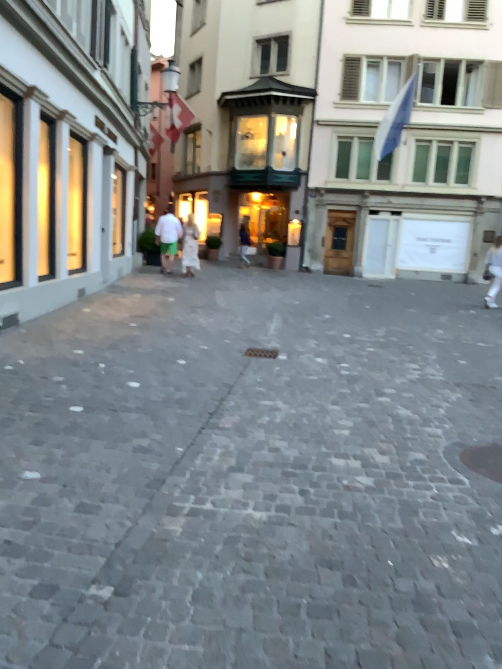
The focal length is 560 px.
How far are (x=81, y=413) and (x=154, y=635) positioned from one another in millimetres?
2250

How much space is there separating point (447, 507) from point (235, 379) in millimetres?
2414

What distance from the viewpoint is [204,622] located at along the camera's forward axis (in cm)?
185

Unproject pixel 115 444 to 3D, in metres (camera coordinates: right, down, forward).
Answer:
(-0.80, 0.69, 3.33)

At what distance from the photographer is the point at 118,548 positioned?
2.27 meters

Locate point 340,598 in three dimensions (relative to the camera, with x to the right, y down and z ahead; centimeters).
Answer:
(32, 97, 200)

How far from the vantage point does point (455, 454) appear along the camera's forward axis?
3.42 m

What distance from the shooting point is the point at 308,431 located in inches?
146

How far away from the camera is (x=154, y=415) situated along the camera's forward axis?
12.9ft

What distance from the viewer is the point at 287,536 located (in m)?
2.41

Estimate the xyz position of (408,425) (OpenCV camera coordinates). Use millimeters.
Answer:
(1093, 684, 3891)

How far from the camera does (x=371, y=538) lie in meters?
2.42

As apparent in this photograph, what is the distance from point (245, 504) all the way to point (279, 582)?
2.09 feet

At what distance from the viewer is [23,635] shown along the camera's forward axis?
1.75 meters

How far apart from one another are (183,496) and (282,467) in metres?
0.64

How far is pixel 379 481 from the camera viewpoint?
3.01 metres

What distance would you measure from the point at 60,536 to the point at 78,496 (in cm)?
34
